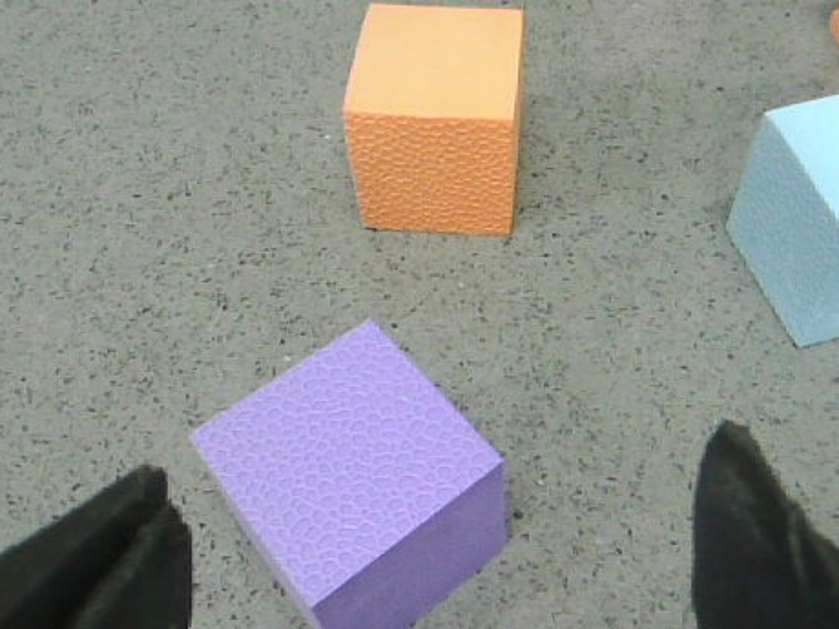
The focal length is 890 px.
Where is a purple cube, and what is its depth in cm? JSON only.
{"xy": [352, 482], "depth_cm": 22.6}
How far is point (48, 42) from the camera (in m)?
0.430
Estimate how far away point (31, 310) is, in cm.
33.6
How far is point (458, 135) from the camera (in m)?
0.308
